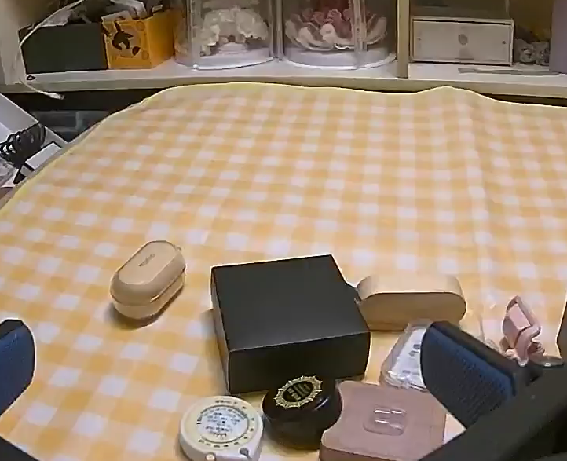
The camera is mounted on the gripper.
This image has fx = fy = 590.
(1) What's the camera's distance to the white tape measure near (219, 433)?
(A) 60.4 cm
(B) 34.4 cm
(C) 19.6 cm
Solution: B
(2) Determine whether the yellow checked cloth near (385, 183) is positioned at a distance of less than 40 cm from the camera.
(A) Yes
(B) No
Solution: B
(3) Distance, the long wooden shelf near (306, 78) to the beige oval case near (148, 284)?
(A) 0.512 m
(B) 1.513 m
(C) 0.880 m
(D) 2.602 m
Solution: A
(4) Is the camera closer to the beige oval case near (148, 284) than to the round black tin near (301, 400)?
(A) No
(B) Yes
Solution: A
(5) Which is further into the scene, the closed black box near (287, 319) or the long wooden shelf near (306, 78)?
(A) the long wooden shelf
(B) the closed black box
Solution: A
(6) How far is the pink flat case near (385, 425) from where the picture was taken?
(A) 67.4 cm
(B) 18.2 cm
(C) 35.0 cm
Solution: C
